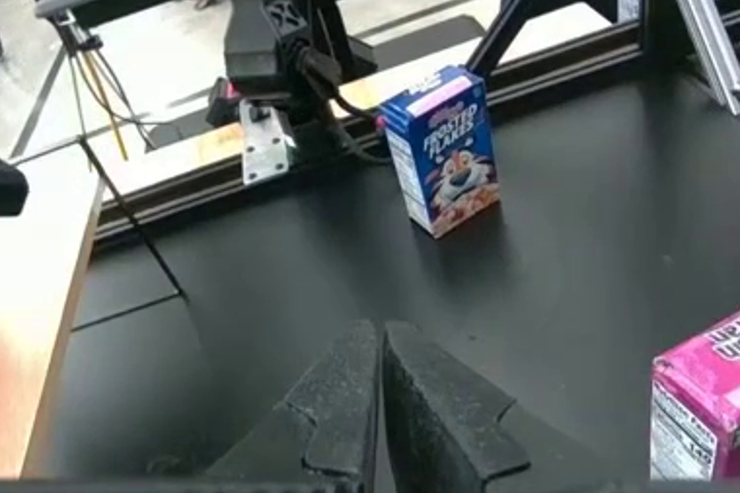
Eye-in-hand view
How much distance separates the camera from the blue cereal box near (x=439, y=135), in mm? 485 mm.
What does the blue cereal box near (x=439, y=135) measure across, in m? 0.079 m.
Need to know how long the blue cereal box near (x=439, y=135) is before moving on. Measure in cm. 12.9 cm.
